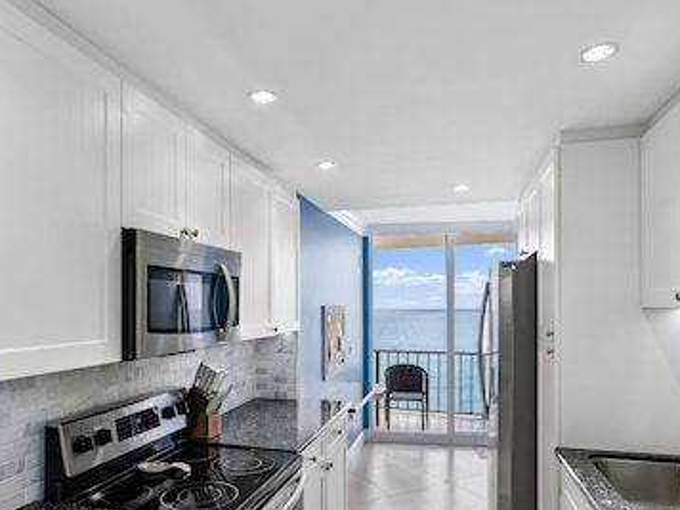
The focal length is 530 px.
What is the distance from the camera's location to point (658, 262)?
223cm

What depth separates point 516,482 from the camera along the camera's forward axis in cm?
275

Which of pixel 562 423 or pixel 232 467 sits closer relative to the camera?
pixel 232 467

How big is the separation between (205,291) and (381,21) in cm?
119

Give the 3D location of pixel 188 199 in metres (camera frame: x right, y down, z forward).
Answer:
(-0.61, -0.22, 2.14)

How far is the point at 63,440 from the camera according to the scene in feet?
5.40

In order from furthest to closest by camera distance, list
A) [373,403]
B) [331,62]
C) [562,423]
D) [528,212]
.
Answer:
1. [373,403]
2. [528,212]
3. [562,423]
4. [331,62]

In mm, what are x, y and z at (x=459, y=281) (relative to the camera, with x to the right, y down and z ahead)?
(1324, 322, 6031)

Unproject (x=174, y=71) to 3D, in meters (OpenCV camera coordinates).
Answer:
(-0.58, -0.63, 1.89)

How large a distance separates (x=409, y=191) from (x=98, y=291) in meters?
2.67

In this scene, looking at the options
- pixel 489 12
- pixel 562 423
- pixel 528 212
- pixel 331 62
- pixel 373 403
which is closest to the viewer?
pixel 489 12

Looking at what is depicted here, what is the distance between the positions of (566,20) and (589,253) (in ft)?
3.84

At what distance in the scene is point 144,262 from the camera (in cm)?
173

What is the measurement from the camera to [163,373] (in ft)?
7.93

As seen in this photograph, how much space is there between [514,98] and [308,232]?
227 centimetres

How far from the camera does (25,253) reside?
4.34ft

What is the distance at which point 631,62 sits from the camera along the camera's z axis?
1.89m

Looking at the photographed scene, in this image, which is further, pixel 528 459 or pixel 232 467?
pixel 528 459

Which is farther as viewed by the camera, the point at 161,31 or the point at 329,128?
the point at 329,128

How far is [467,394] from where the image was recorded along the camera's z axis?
5917 mm

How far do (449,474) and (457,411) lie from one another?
1.17 m

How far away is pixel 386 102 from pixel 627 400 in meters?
1.66

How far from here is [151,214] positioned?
1.88 metres
